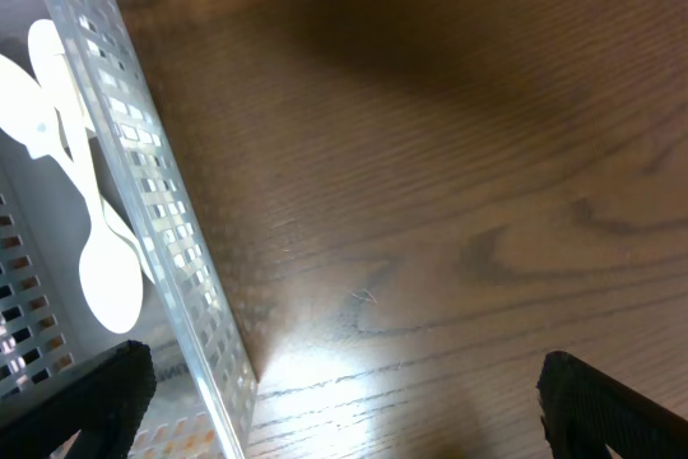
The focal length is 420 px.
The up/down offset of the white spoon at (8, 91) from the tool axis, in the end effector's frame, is 4.4 cm up.
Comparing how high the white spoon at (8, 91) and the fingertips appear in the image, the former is higher.
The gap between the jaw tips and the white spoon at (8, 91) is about 26.8 cm.
